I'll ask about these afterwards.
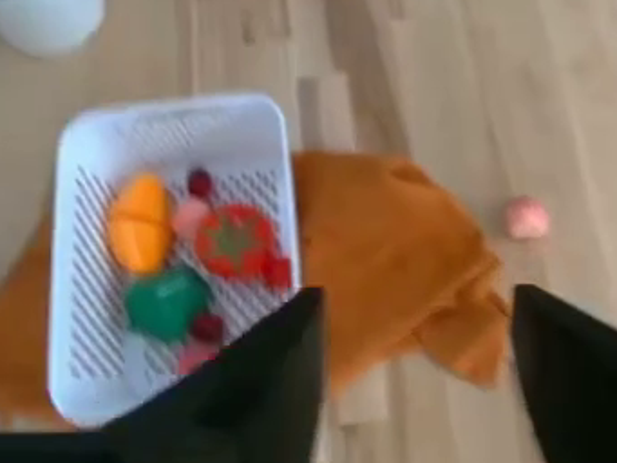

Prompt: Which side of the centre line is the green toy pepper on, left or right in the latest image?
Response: left

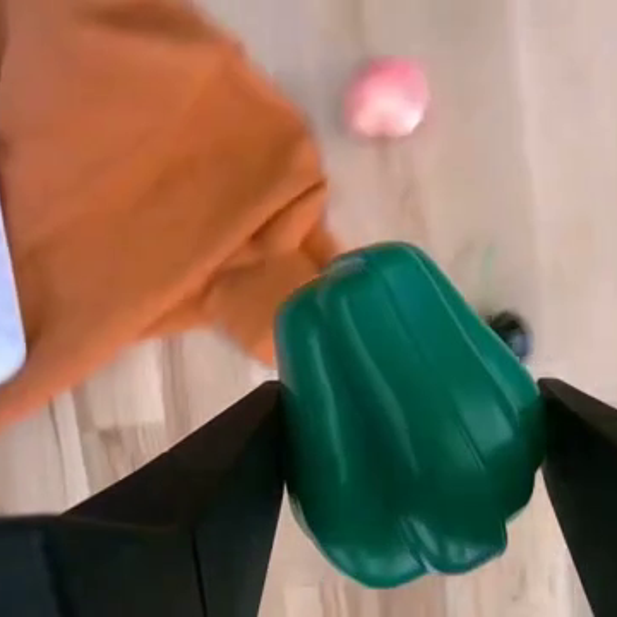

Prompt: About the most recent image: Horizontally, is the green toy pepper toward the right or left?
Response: right

